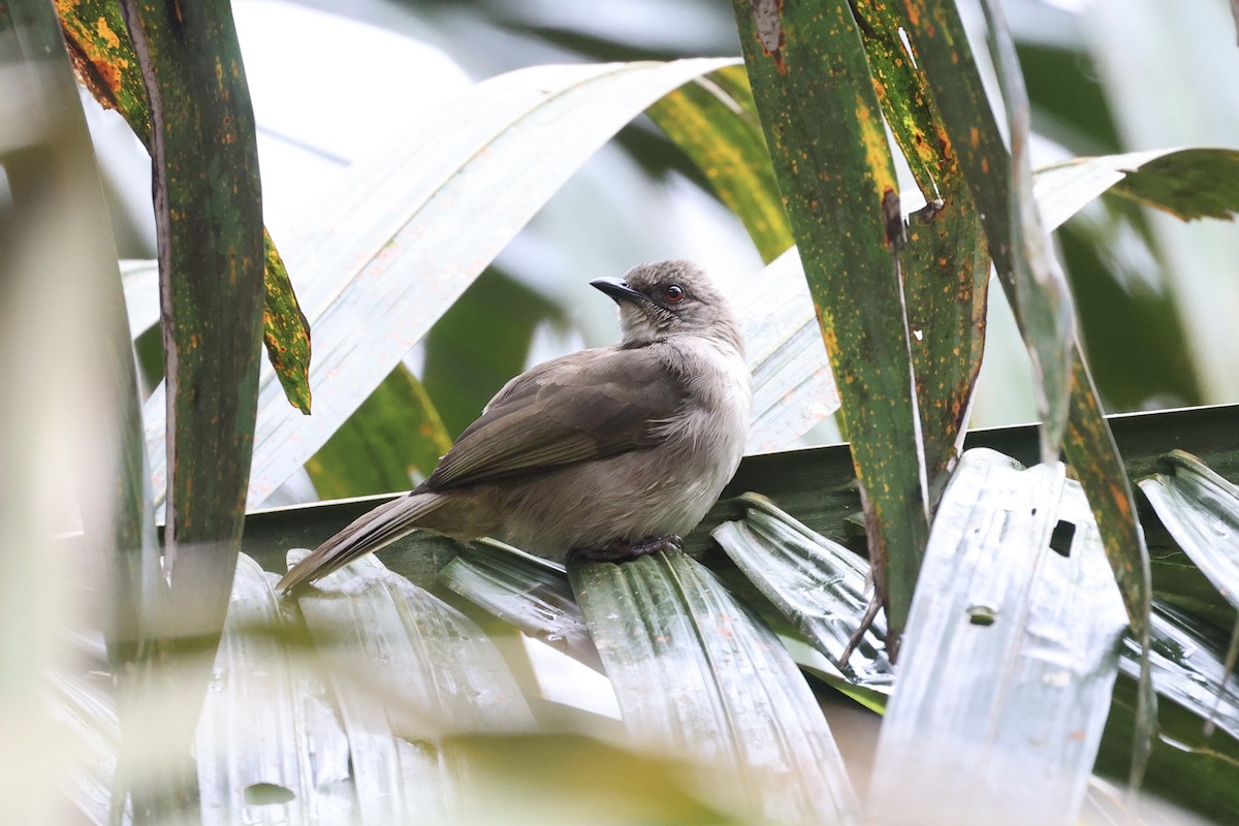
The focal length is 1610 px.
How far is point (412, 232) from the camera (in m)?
0.419
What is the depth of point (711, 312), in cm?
55.8
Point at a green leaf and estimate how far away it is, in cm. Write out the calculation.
Pixel: (432, 233)
Edge pixels: (159, 485), (699, 60)
Size in pixels = √((699 − 159)² + (485 − 60)²) = 687 px
True size ≈ 18.0 cm
Depth = focal length × true size ÷ size in pixels = 1610 × 18.0 ÷ 687 = 42.2 cm
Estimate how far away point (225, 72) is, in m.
0.256
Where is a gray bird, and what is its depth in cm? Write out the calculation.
Pixel: (591, 440)
Edge pixels: (283, 589), (739, 351)
Size in pixels = √((739 − 283)² + (589 − 351)²) = 514 px
True size ≈ 15.1 cm
Depth = focal length × true size ÷ size in pixels = 1610 × 15.1 ÷ 514 = 47.3 cm
